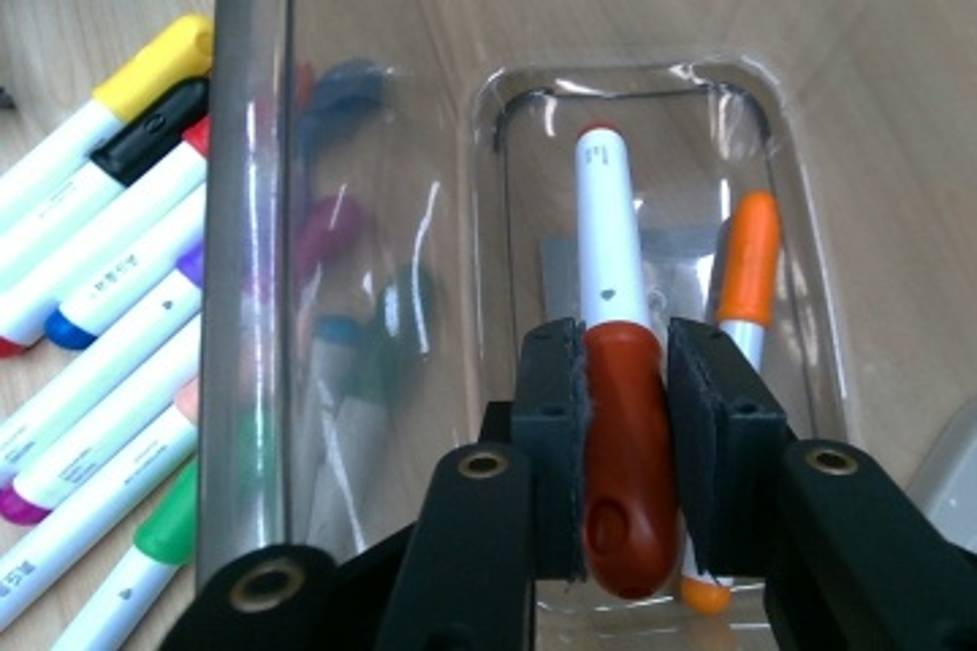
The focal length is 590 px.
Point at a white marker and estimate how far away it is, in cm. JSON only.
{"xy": [69, 462], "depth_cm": 17.2}
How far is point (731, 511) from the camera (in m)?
0.08
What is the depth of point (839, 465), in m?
0.07
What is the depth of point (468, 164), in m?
0.21
